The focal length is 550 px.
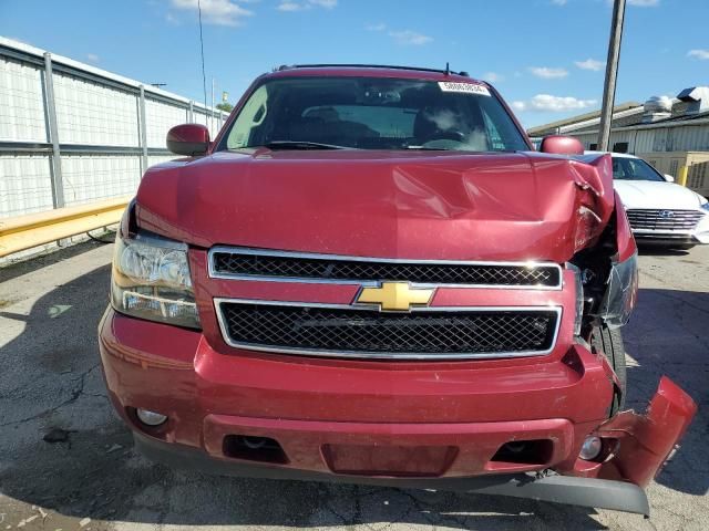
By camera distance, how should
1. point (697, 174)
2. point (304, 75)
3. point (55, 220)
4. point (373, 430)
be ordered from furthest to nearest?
1. point (697, 174)
2. point (55, 220)
3. point (304, 75)
4. point (373, 430)

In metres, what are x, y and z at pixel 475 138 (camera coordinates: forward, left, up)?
(3.09, -0.69, 0.72)

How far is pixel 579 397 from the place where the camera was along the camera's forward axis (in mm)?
1676

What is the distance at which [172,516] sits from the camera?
2129 mm

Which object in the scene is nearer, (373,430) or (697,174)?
(373,430)

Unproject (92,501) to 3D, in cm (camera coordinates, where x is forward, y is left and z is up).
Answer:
(218, 105, -94)

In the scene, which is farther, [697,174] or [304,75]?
[697,174]

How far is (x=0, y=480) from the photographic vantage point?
2.30m

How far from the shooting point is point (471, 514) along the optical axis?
7.16 feet

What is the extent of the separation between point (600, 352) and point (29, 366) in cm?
333

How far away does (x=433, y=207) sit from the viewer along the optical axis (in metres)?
1.71

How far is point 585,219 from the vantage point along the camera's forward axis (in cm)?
185

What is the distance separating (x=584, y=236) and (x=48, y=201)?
24.3 feet

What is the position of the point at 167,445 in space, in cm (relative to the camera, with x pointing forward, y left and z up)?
(181, 62, -59)

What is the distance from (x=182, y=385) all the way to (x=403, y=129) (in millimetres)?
2037

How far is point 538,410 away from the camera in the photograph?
166 centimetres

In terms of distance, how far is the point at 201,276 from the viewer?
1.71m

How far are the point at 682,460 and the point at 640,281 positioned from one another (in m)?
4.01

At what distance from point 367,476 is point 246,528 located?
0.64m

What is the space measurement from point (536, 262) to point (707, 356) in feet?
9.98

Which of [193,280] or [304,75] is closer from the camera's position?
[193,280]

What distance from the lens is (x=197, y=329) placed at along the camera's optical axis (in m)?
1.74

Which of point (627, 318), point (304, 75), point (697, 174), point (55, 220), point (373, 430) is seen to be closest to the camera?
point (373, 430)
